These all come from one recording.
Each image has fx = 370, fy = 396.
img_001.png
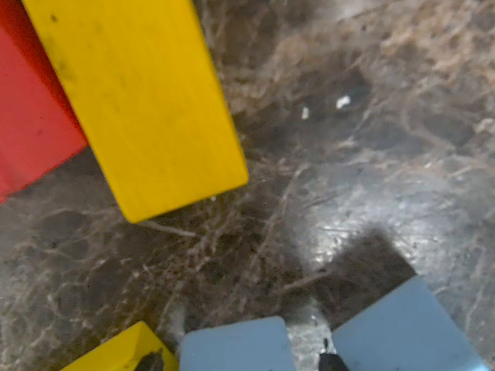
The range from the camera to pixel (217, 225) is 0.098m.
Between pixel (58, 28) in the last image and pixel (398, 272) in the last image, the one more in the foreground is pixel (58, 28) in the last image.
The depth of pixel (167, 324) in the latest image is 0.109m.
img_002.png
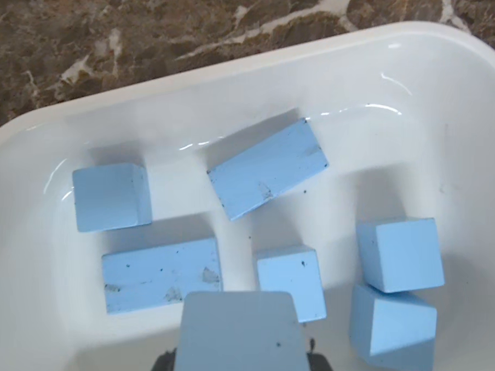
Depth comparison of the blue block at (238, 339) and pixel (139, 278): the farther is pixel (139, 278).
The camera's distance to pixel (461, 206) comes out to 0.202m.
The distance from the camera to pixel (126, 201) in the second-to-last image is 0.079m.
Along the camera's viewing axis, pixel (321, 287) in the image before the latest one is 0.106m out.
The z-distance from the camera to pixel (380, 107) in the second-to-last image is 0.089m.
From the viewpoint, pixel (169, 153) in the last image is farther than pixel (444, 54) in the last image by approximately 0.048m.
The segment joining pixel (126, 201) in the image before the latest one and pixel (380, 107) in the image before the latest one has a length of 0.062m.
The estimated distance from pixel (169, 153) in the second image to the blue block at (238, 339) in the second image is 0.134m.
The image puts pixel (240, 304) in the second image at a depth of 0.101m.
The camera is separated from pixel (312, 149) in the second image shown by 0.195m.
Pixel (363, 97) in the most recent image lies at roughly 0.206m from the camera.
